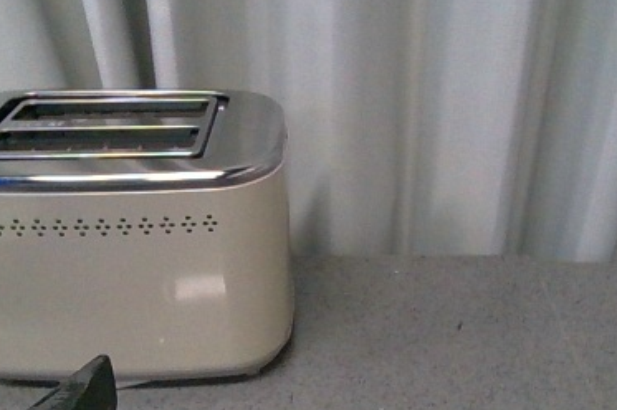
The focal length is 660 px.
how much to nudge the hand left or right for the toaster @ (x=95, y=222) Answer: left by 5.8 in
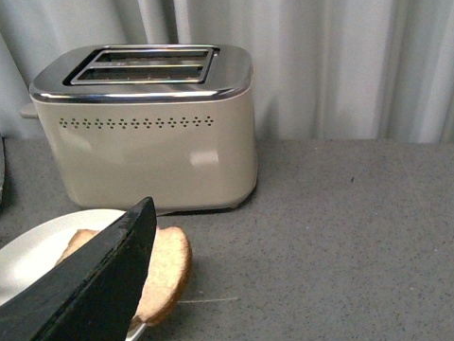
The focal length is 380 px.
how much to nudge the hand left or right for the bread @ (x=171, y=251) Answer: left by 3.9 in
